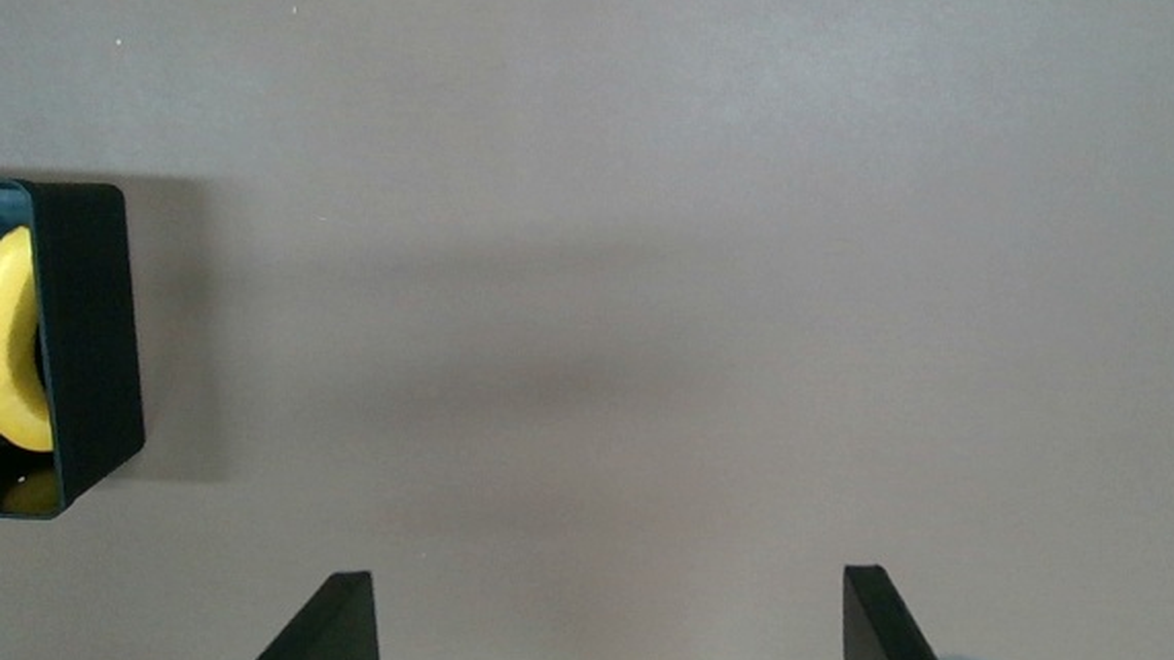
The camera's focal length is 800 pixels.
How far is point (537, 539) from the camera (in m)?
0.662
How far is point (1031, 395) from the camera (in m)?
0.622
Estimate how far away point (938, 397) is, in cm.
62.5
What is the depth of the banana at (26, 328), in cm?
59.3
